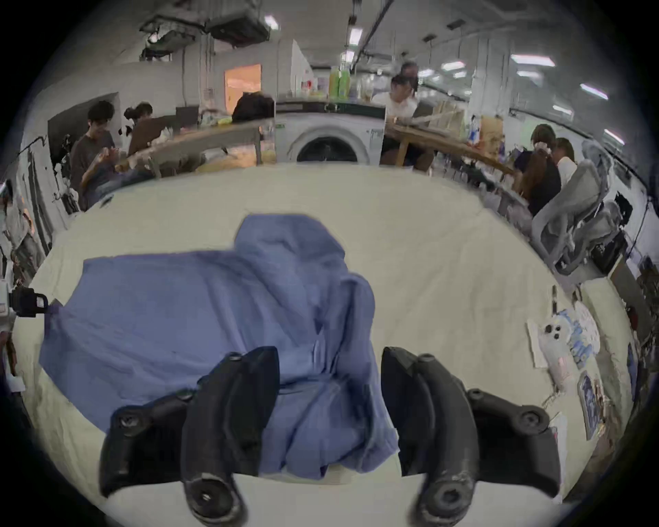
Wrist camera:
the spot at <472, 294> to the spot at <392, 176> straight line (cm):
54
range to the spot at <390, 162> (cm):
103
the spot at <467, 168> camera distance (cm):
287
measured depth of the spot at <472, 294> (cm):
24
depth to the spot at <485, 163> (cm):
87
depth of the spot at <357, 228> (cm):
35
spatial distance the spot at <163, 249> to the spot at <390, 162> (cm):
116
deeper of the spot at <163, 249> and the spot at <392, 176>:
spot at <392, 176>
